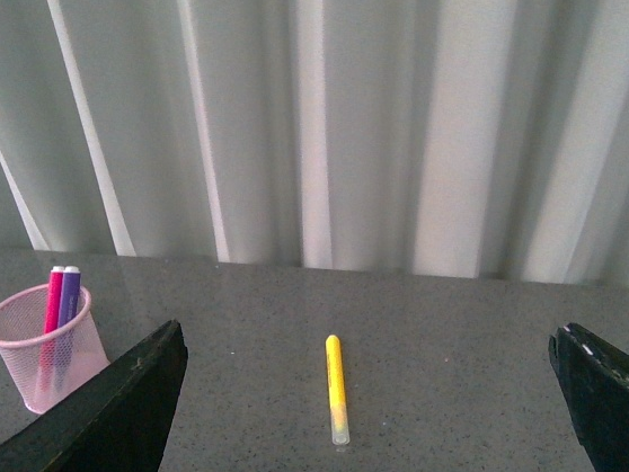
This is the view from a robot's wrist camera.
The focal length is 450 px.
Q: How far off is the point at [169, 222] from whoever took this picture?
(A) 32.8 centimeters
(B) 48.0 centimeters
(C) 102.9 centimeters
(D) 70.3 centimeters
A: (D) 70.3 centimeters
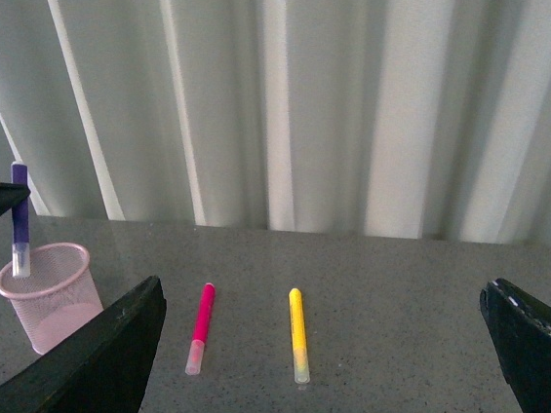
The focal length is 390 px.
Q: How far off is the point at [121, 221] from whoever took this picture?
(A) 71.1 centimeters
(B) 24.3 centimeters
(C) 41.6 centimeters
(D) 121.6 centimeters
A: (A) 71.1 centimeters
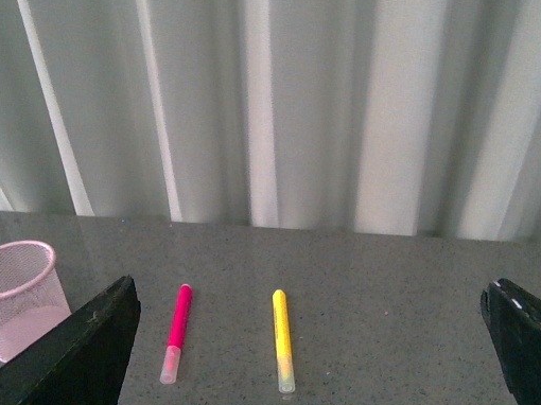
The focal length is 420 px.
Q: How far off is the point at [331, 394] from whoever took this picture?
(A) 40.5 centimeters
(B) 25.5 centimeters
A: (A) 40.5 centimeters
